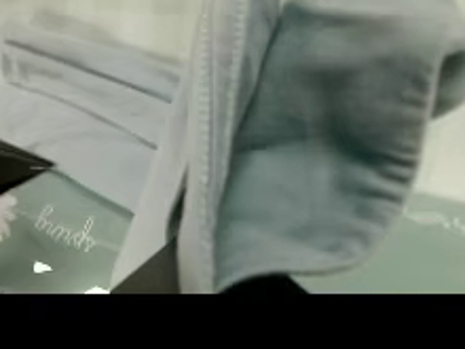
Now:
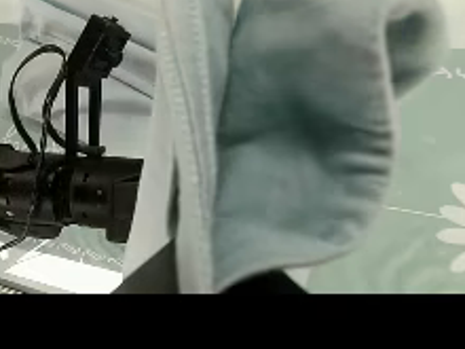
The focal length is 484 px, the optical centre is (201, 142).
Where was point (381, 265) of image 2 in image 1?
out of view
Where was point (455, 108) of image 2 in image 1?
out of view
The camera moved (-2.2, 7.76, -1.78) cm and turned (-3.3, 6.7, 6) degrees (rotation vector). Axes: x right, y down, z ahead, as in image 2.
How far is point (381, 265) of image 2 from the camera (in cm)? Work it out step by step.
Same point in image 1: out of view, so can't triangulate
Depth by eye: about 43.2 cm
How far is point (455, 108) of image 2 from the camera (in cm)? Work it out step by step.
Same point in image 1: out of view, so can't triangulate
Depth by eye: about 38.9 cm
